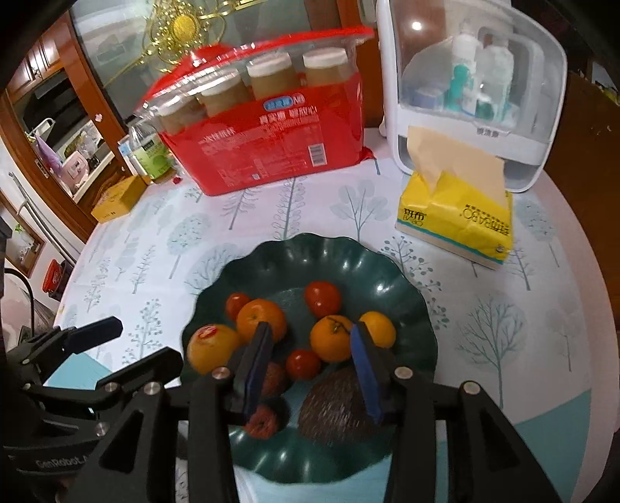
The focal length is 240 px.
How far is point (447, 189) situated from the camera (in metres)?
0.201

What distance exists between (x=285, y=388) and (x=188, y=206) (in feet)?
1.163

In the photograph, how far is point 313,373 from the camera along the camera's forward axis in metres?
0.179

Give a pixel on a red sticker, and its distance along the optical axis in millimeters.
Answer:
(207, 332), 183 millimeters

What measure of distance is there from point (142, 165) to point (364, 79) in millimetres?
510

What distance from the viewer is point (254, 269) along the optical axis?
0.832 feet

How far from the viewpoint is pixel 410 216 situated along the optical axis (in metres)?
0.234

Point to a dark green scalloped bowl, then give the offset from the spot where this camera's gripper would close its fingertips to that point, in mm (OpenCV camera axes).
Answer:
(387, 271), offset (71, -32, 86)

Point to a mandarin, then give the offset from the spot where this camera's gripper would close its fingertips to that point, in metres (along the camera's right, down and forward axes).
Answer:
[331,338], offset (0.015, 0.020, 0.049)

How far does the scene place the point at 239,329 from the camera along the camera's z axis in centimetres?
20.0

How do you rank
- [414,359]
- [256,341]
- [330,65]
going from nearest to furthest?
[256,341]
[414,359]
[330,65]

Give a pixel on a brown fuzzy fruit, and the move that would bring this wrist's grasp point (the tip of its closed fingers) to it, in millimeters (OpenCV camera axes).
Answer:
(337,402), offset (16, 51, 4)

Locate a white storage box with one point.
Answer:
(472, 89)

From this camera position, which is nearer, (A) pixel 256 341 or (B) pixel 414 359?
(A) pixel 256 341

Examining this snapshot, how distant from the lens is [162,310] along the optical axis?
27.0cm

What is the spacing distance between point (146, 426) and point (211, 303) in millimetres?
202

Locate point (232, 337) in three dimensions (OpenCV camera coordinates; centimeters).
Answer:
(-6.8, 6.2, 18.9)

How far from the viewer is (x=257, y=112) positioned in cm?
24.2

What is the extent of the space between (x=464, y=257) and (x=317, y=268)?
16.8cm

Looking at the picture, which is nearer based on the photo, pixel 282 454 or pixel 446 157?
pixel 282 454

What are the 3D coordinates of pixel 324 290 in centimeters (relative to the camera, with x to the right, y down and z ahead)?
(1.2, 2.2, 20.9)

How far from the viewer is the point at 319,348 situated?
0.181m

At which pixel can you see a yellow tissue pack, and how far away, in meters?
(457, 220), 0.201 meters
